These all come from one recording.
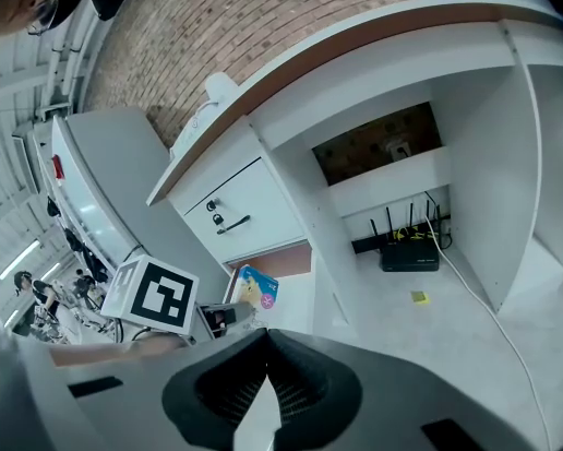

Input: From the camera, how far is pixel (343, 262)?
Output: 54.9 cm
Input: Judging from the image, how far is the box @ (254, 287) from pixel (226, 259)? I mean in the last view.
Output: 23.8 cm
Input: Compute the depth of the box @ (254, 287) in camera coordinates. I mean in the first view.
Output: 28.5 cm
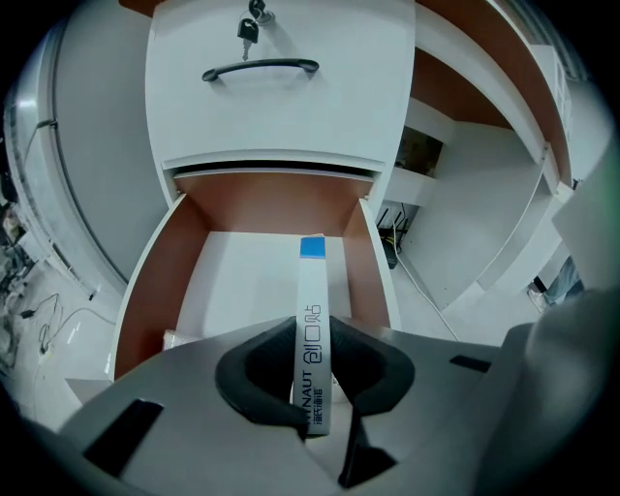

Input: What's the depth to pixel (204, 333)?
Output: 16.9 cm
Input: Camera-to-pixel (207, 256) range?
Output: 24.8 cm
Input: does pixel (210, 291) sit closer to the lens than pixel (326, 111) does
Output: no
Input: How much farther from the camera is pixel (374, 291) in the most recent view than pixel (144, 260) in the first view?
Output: 3.6 cm
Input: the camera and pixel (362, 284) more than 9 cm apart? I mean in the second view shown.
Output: yes
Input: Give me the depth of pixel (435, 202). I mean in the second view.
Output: 55.9 cm
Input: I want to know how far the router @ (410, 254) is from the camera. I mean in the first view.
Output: 66.9 cm
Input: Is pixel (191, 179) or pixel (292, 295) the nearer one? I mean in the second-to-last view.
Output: pixel (191, 179)
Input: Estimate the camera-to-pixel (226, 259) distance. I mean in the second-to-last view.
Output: 48.9 cm
